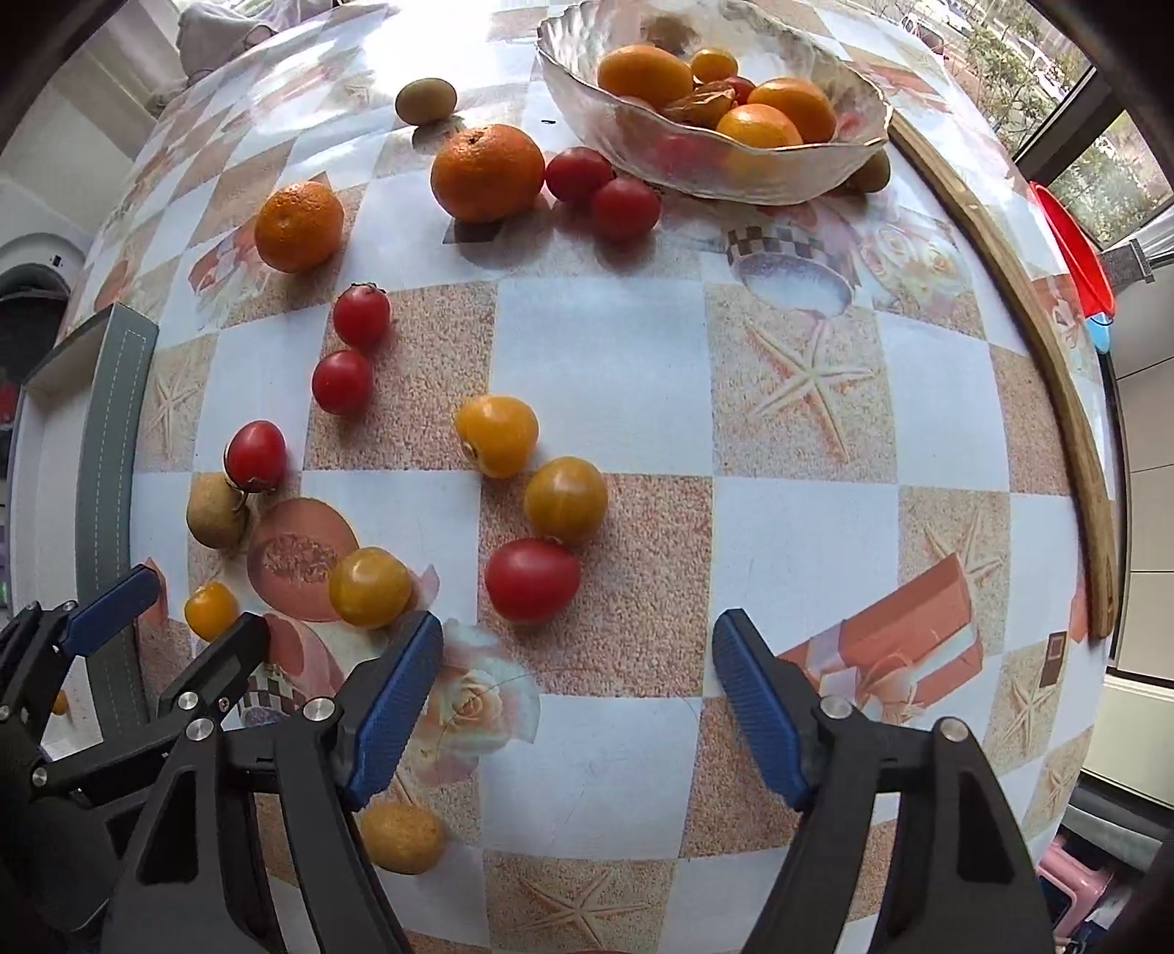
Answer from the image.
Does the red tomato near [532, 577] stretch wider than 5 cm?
Nope.
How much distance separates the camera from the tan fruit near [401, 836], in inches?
4.0 in from the camera.
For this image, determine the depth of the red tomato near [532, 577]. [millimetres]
It's 109 mm away.
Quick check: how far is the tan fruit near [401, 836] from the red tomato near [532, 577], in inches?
Approximately 3.7 in.
